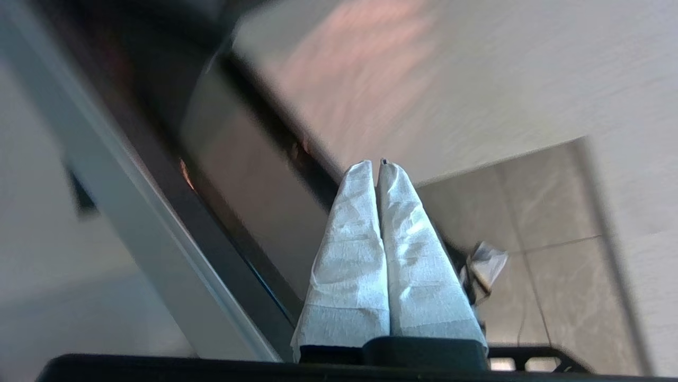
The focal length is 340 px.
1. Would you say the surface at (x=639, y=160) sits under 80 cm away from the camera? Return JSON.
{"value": true}
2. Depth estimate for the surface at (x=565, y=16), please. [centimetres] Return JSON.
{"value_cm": 33.1}
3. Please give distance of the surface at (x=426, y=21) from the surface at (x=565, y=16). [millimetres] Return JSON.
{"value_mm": 134}
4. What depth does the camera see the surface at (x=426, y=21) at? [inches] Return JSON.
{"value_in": 14.5}
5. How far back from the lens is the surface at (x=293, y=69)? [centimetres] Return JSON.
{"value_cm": 41.7}
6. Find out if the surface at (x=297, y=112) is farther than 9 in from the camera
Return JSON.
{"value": true}
